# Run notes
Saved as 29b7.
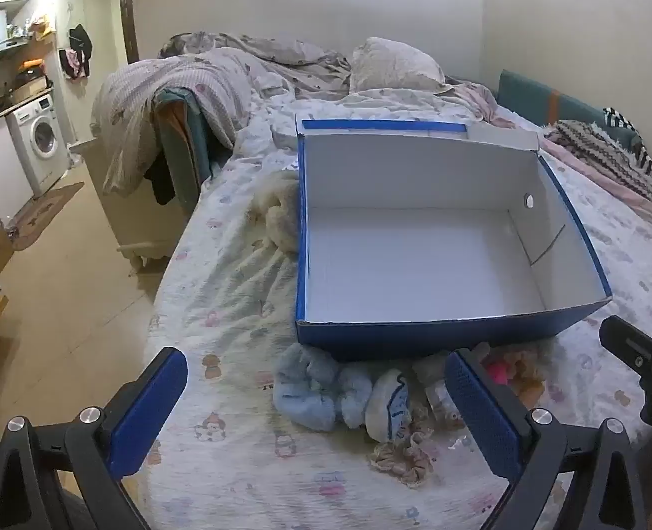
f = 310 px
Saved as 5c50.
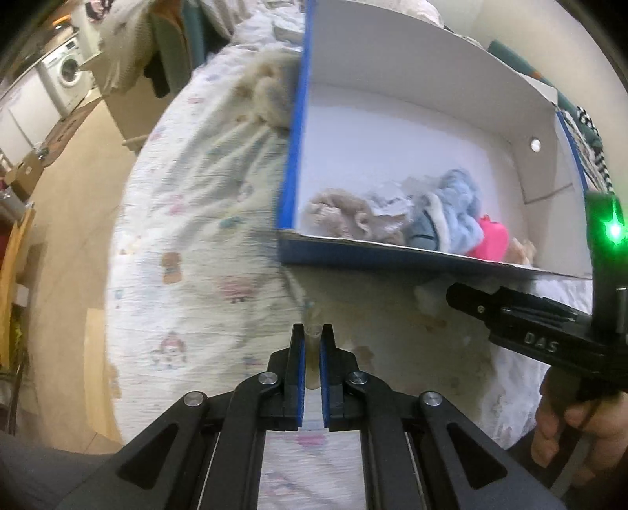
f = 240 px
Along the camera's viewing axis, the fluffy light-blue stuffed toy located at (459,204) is 0.183 m out.
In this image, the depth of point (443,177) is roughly 0.218 m.
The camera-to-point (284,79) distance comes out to 0.205 m.
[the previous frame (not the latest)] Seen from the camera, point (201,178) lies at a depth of 0.605 m.
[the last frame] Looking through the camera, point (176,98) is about 0.250 m away.
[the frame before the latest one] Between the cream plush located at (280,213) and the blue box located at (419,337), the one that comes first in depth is the blue box.
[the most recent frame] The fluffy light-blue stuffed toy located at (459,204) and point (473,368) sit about 0.155 m from each other.
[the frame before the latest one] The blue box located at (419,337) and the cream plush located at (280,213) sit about 0.252 m from each other.
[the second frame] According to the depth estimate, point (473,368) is 0.179 m from the camera.
